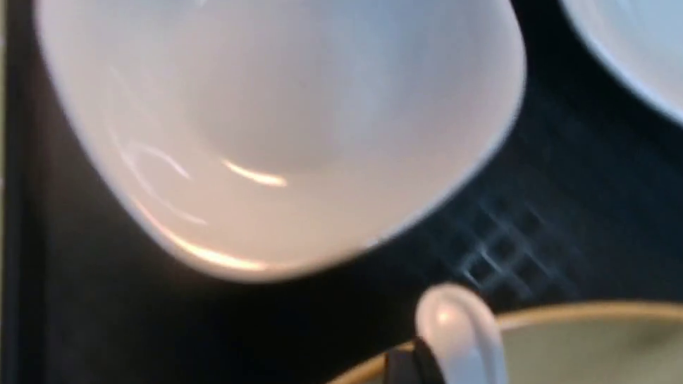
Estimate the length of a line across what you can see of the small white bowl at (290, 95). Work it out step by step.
Actual size ≈ 13.2 cm
Opposite edges: (71, 122), (511, 122)
Apparent size = 511 − 71 = 440 px
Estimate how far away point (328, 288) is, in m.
0.214
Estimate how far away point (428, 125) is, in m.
0.195
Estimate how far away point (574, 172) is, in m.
0.214
